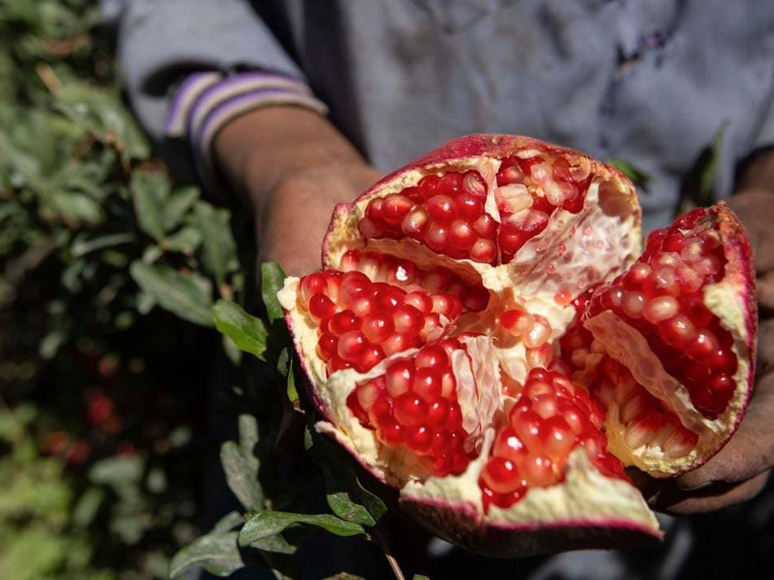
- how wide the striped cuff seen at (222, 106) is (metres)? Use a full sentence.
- The real-world width of the striped cuff seen at (222, 106) is close to 0.085 m.
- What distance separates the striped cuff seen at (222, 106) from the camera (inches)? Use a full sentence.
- In camera coordinates, the striped cuff seen at (222, 106) has a depth of 22.4 in.
